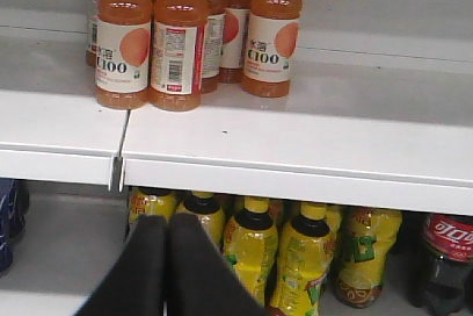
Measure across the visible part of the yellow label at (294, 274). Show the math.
Actual size: about 5.4 cm
Endpoints: (278, 271), (322, 280)
Size in the image = sqrt((322 - 278)^2 + (280 - 271)^2) = 45 px
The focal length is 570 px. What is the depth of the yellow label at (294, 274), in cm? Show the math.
Depth = focal length * actual size / size in the image = 570 * 5.4 / 45 = 68.4 cm
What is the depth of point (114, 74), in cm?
66.3
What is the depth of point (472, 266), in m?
0.781
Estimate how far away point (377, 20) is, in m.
0.860
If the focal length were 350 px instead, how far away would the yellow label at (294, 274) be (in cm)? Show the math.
Depth = focal length * actual size / size in the image = 350 * 5.4 / 45 = 42.0 cm
